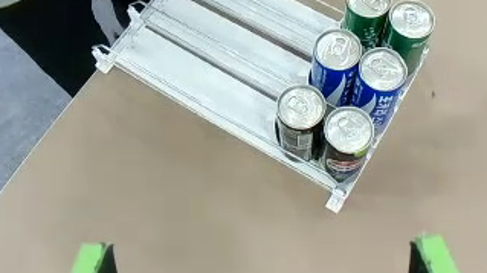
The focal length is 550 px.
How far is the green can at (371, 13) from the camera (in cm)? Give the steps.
Actual size ≈ 4.6 cm
Edge pixels: (346, 10), (386, 16)
Size in pixels = sqrt((386 - 346)^2 + (16 - 10)^2) = 40 px
Distance = focal length * actual size / size in pixels = 550 * 4.6 / 40 = 63.2 cm
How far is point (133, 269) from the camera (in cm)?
61.9
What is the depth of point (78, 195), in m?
0.66
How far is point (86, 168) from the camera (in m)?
0.68
